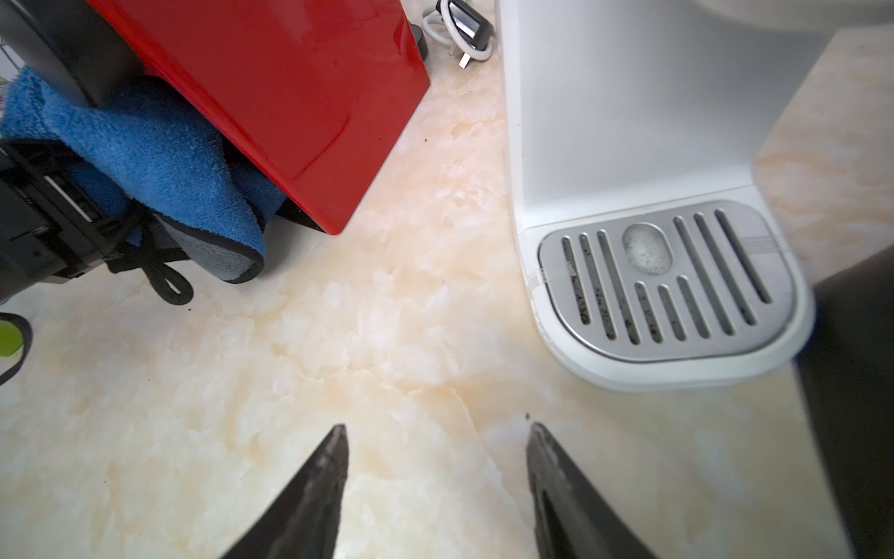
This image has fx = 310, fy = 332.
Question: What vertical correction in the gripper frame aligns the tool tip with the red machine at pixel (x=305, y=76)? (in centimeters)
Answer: Up 10.1 centimetres

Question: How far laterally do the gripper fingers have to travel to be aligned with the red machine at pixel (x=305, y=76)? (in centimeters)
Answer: Left 8.5 centimetres

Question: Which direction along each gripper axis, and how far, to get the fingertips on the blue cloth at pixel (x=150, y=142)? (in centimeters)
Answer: Left 15.3 centimetres, up 6.9 centimetres and forward 11.1 centimetres

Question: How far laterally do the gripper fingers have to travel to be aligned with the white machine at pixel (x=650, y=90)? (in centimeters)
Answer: Right 8.8 centimetres

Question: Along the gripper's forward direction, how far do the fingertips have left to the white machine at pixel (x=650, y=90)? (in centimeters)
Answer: 8.5 centimetres

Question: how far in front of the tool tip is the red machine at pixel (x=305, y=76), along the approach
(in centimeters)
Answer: 16.4 centimetres

